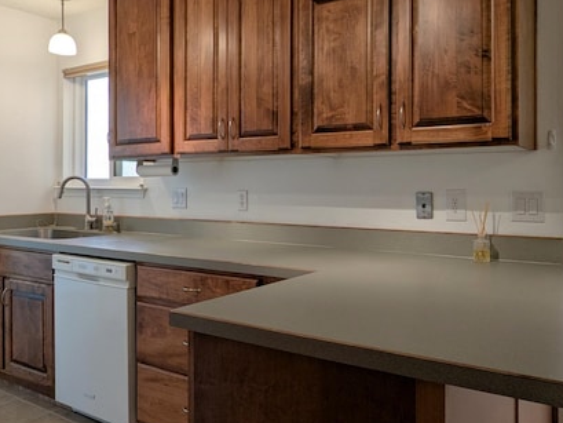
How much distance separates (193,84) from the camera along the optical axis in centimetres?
253

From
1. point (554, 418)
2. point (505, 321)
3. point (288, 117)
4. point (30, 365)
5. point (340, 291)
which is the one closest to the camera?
point (505, 321)

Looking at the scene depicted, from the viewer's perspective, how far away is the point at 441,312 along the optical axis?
1296 mm

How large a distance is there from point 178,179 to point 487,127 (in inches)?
68.4

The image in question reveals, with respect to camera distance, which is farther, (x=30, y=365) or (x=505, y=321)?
(x=30, y=365)

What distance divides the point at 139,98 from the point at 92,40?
41.4 inches

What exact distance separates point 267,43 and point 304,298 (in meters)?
1.30

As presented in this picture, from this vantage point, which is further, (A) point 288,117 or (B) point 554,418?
(A) point 288,117

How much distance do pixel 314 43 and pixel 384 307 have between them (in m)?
1.24

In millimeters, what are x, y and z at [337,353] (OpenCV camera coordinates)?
(102, 263, 1044)

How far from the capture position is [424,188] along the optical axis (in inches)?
92.3

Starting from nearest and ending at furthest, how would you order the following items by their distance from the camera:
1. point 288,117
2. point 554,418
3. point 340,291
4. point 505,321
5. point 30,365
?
point 505,321 < point 340,291 < point 554,418 < point 288,117 < point 30,365

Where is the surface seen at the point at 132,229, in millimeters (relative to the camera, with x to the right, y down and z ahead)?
(-899, 108, 3219)

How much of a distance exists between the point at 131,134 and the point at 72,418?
57.7 inches

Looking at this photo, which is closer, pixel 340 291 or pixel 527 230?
pixel 340 291

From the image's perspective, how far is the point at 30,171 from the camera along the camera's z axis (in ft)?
11.6

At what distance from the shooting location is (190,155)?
259 cm

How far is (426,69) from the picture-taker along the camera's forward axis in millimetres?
1952

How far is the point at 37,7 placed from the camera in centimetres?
333

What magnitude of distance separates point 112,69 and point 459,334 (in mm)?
2335

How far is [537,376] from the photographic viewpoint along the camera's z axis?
2.94 feet

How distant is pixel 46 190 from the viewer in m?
3.63

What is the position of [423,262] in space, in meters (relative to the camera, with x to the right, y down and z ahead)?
(0.52, 0.19, 2.10)
